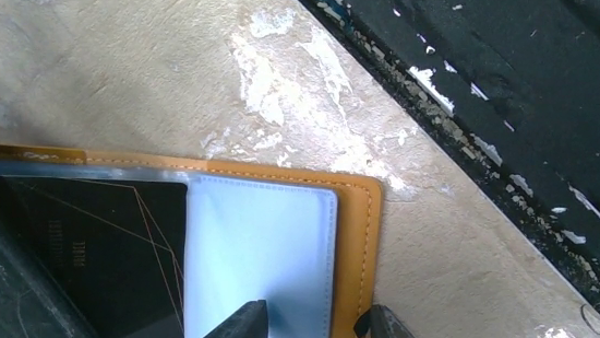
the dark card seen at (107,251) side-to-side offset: 7 centimetres left.
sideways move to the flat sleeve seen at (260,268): 2 centimetres left.
